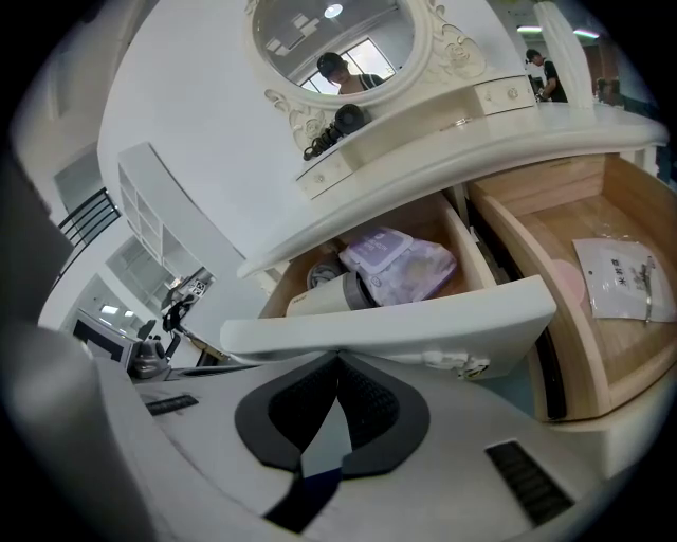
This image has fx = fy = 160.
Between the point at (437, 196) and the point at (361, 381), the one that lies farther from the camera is the point at (437, 196).
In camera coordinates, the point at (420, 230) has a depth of 23.1 cm.
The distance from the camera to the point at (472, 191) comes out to 15.6 cm.
